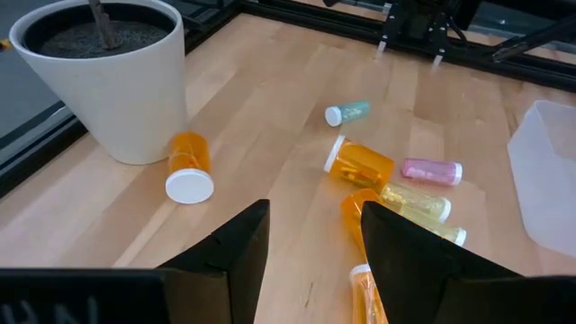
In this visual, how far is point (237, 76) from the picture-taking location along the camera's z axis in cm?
47.0

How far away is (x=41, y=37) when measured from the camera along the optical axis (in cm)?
26.1

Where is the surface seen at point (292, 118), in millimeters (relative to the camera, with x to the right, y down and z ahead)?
(3, -66, 410)

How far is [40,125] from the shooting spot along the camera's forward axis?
334 mm

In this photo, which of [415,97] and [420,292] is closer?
[420,292]

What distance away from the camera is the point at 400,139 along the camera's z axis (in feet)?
1.32

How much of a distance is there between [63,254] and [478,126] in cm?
53.5

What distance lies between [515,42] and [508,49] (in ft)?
0.04

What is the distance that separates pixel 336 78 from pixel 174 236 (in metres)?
0.35

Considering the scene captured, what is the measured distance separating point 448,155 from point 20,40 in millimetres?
464

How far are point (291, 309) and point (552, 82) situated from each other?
2.041 feet

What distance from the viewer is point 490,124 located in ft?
1.45

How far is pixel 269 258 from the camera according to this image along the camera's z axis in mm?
271

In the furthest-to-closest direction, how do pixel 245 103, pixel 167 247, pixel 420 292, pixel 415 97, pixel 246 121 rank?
pixel 415 97
pixel 245 103
pixel 246 121
pixel 167 247
pixel 420 292

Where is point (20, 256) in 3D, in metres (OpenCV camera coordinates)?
(-0.237, 0.080, 0.253)

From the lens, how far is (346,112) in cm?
39.8

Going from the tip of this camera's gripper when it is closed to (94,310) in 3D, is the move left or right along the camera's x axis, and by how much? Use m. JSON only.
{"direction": "left", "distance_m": 0.035}

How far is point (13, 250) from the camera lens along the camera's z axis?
256 millimetres

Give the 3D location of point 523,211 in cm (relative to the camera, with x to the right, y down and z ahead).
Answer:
(26.4, 5.3, 32.7)

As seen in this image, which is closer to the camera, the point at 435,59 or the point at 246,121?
the point at 246,121

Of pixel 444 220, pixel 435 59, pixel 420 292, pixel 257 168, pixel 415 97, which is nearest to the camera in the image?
pixel 420 292

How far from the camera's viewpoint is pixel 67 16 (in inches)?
10.94

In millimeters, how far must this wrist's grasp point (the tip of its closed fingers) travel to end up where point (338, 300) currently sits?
175

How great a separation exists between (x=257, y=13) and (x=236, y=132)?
15.02 inches

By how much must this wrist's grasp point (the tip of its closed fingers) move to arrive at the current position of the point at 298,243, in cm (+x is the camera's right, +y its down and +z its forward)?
(-0.3, 5.7, 17.5)

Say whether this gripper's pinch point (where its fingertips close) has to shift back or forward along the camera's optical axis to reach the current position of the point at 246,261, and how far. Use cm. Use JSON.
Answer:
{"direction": "back", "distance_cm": 3.5}

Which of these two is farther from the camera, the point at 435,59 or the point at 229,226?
the point at 435,59
